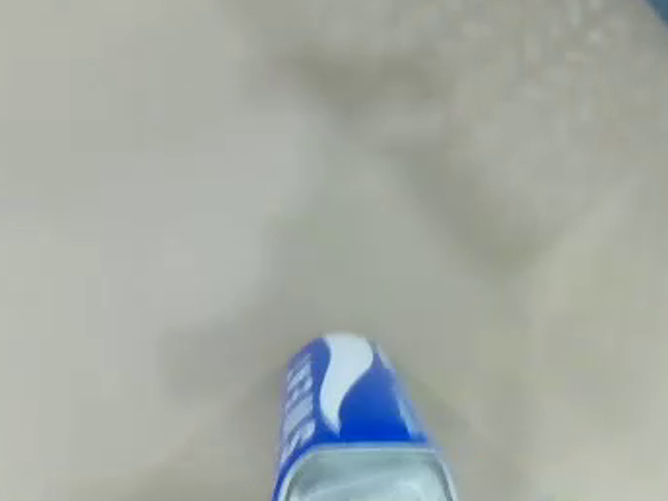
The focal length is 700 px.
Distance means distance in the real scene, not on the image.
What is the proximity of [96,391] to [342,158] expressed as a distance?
0.492 feet

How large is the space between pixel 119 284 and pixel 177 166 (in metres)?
0.06

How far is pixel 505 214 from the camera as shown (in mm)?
301

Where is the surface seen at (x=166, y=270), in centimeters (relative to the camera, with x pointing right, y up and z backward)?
(-7.2, -0.8, -29.5)

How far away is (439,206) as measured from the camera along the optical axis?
0.30m

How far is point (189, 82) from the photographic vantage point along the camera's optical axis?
0.29 m

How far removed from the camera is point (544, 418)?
0.31 meters

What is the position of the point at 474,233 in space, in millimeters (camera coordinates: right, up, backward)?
(61, 8, -301)

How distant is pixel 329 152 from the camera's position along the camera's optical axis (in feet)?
0.97

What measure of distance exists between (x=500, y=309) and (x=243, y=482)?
141mm

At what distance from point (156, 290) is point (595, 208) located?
0.20 metres

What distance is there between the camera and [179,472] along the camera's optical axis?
305 mm

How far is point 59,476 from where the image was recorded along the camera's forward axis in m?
0.30

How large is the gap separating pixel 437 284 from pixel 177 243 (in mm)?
113

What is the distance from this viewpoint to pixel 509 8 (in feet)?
0.96

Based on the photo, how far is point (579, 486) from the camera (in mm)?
316

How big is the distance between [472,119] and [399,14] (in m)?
0.06

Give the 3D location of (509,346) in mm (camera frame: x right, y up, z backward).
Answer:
(79, -42, -307)
